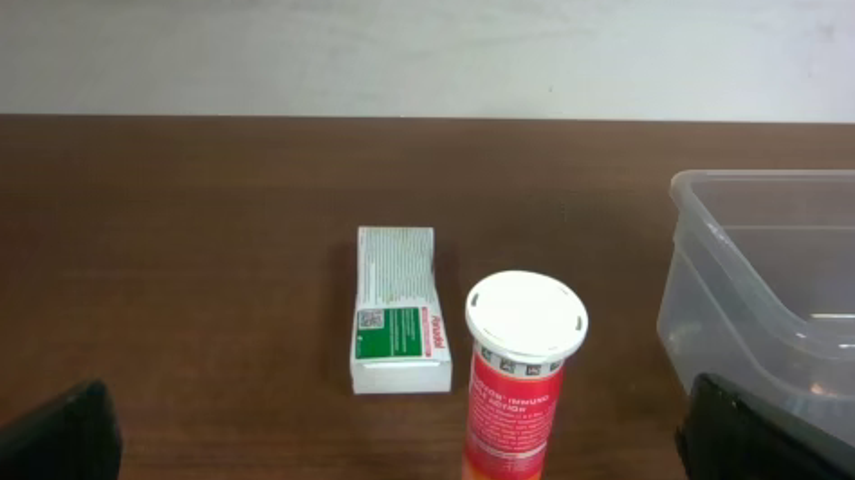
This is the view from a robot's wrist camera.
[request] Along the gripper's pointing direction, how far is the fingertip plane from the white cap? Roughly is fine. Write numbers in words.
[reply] six centimetres
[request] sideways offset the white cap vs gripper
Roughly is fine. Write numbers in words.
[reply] three centimetres to the right
